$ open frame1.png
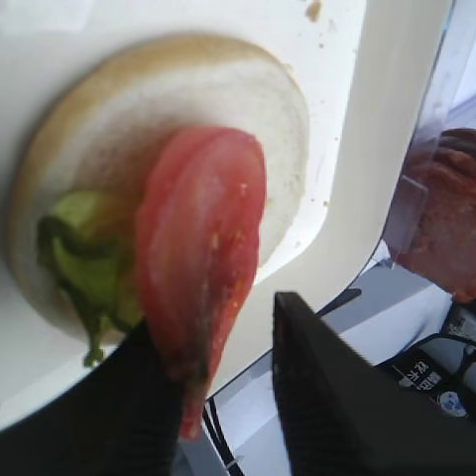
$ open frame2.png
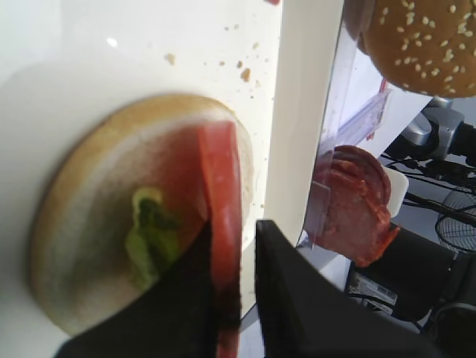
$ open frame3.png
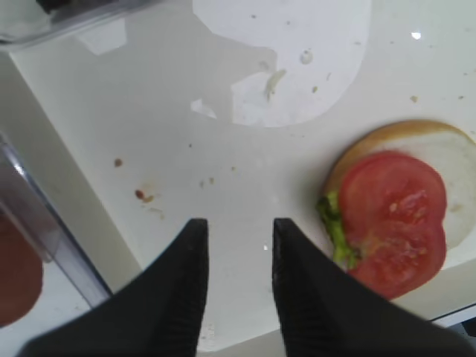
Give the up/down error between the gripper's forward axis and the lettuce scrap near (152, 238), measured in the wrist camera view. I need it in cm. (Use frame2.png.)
up: 0.5
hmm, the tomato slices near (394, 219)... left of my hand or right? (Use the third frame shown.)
right
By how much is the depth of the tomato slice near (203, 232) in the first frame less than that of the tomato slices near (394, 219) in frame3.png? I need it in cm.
8.5
